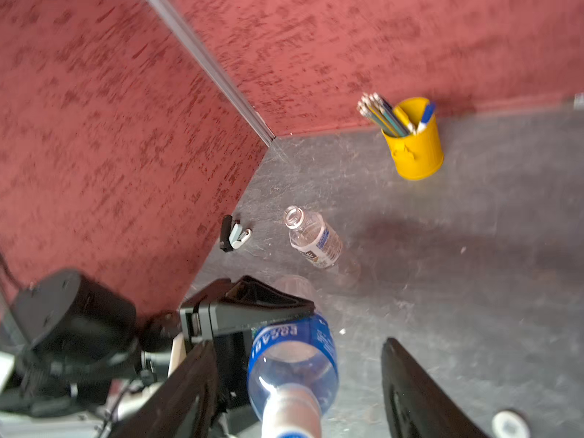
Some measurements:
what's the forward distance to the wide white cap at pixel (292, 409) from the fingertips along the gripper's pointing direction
I'd say 6 millimeters.

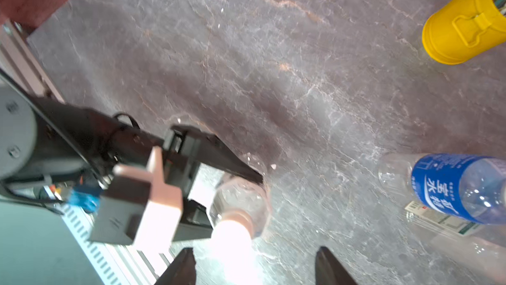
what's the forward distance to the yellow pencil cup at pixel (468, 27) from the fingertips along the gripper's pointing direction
I'd say 261 millimeters.

